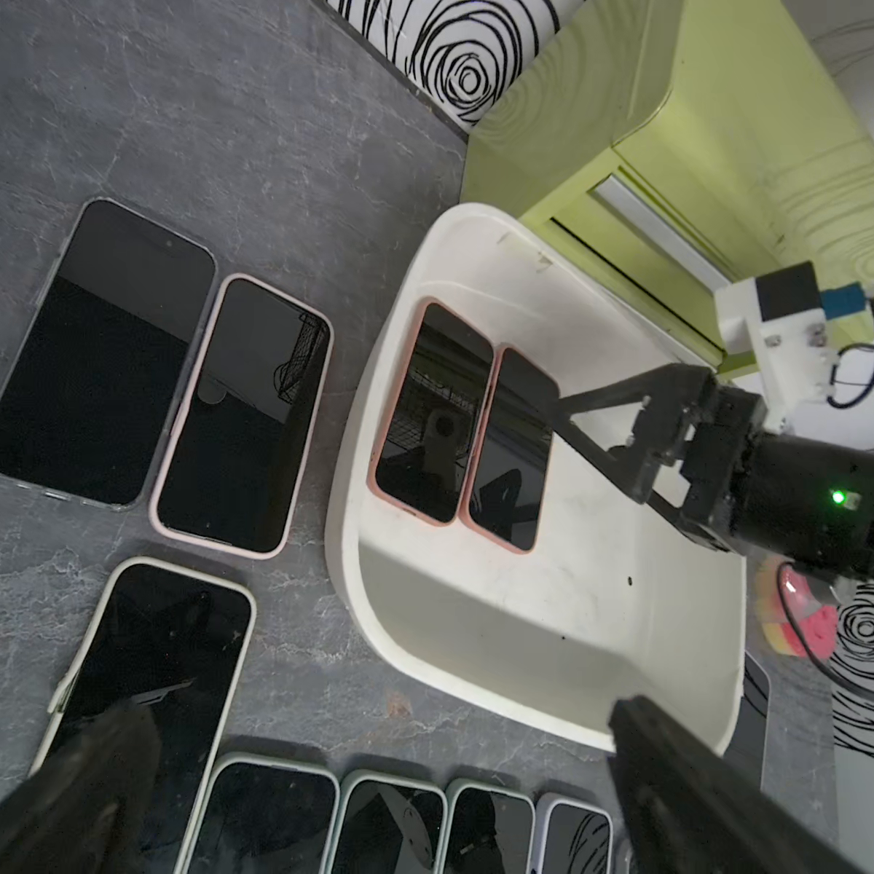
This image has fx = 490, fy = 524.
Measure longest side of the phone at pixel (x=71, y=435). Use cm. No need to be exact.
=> 15 cm.
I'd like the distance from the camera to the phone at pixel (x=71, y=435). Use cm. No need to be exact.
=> 24 cm.
